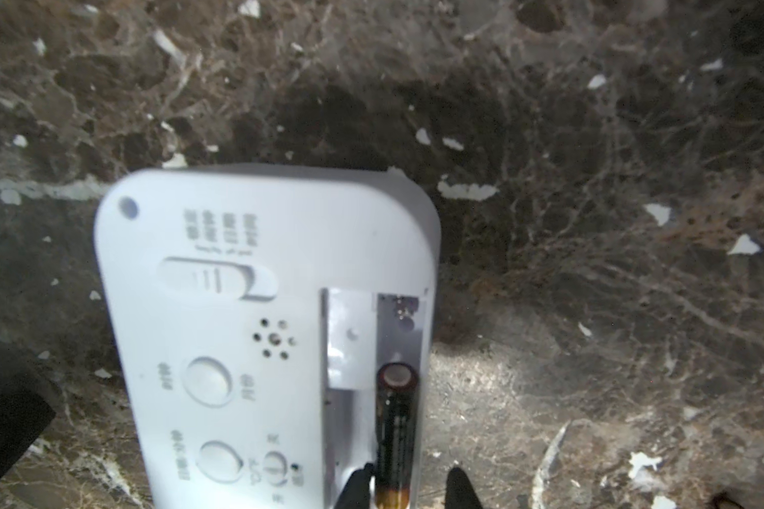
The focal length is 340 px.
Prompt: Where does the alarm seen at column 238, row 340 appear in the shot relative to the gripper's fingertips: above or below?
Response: above

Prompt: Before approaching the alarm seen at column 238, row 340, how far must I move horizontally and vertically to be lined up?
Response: left by 0.038 metres / up by 0.043 metres

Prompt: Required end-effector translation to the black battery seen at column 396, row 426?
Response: left by 0.003 metres / up by 0.024 metres / back by 0.004 metres

